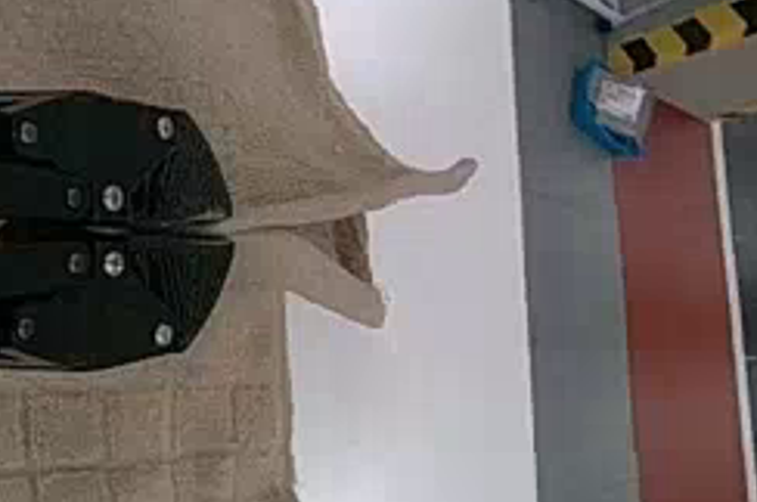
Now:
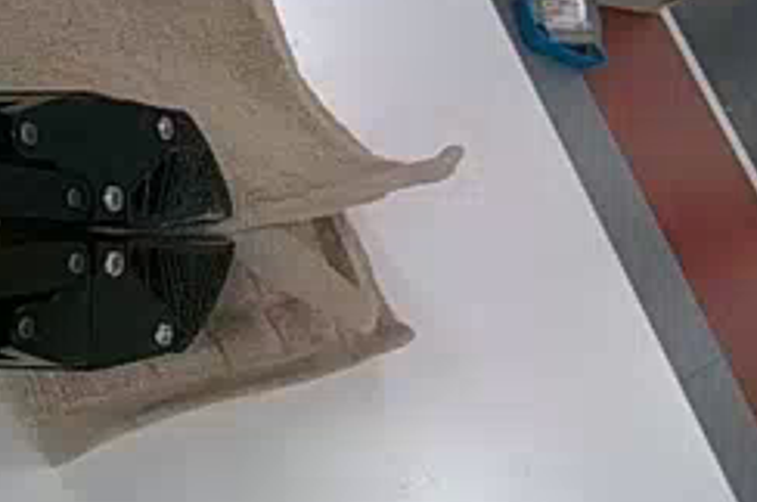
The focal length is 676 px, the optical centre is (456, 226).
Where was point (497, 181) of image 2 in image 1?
[451, 401]
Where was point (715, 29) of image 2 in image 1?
[755, 154]
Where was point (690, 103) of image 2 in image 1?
[703, 219]
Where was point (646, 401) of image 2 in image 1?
out of view
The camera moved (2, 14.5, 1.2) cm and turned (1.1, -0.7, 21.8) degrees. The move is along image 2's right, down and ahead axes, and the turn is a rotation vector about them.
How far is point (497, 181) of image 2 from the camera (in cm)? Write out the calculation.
Match in image 1: (451, 401)
Lens distortion: small
Corrected for the turn = (451, 401) rotated by (-1.1, 0.7, -21.8) degrees = (527, 402)
Disparity in y = 402 - 181 = 221 px
Pixels from centre = 402 - 226 = 176 px
Depth = (focal length * move down - pixels from centre * move ahead) / disparity = (676 * 14.5 - 176 * 1.2) / 221 = (9802 - 211.2) / 221 = 9590.8 / 221 = 43.4 cm
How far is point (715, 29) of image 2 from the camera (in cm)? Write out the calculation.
Match in image 1: (755, 154)
Lens distortion: small
Corrected for the turn = (755, 154) rotated by (-1.1, 0.7, -21.8) degrees = (718, 59)
Disparity in y = 59 - 29 = 30 px
Pixels from centre = 59 - 226 = -167 px
Depth = (focal length * move down - pixels from centre * move ahead) / disparity = (676 * 14.5 - (-167) * 1.2) / 30 = (9802 - (-200.4)) / 30 = 10002.4 / 30 = 333.4 cm
